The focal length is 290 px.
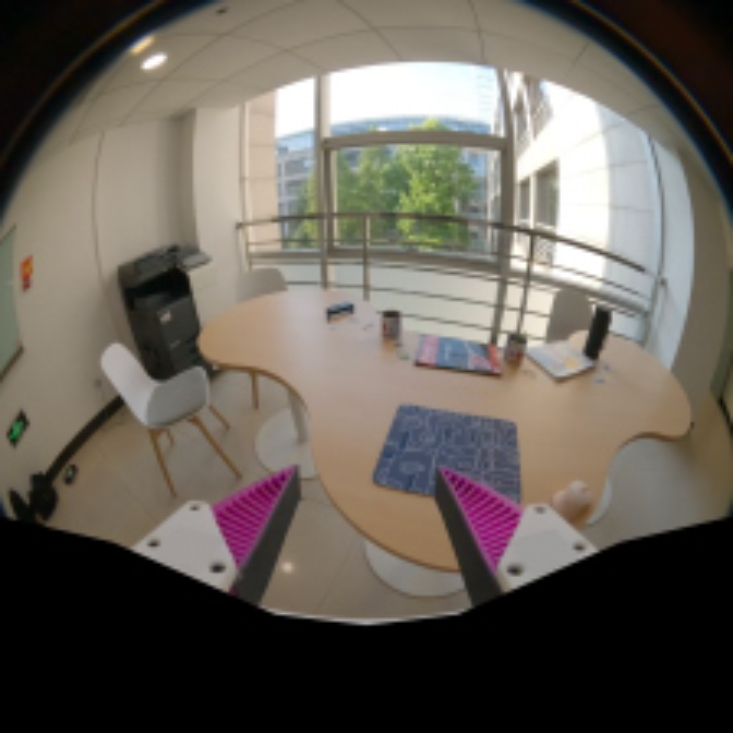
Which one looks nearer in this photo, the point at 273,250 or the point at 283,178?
the point at 283,178

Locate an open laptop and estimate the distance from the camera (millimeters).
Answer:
(561, 361), 851 millimeters

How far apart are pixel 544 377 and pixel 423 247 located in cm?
166.9

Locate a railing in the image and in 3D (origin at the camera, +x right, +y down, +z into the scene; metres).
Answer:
(443, 243), at (0.600, -0.957, 2.055)

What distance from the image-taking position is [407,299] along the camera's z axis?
237.5cm

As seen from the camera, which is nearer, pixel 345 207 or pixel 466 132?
pixel 466 132

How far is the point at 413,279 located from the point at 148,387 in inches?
81.32

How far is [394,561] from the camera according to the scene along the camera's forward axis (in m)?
0.988

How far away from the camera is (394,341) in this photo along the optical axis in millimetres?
1005

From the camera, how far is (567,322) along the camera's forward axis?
147.4 centimetres

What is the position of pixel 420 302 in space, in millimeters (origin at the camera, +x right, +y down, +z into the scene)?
(450, -529, 2347)

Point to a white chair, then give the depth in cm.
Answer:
(152, 391), 121.4 cm

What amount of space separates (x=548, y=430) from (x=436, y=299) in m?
1.828

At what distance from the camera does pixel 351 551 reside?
1.036m

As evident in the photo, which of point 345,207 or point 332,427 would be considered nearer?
point 332,427

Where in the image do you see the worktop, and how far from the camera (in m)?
(345, 394), 0.757 m

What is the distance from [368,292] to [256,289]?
0.961m

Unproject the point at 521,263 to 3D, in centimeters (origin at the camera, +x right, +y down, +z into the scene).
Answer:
(119.2, -78.6, 187.2)

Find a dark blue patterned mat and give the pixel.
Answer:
(427, 446)

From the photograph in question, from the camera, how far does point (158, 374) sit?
6.096 ft

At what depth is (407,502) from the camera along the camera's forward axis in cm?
47.8

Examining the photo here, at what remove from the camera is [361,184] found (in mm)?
2055
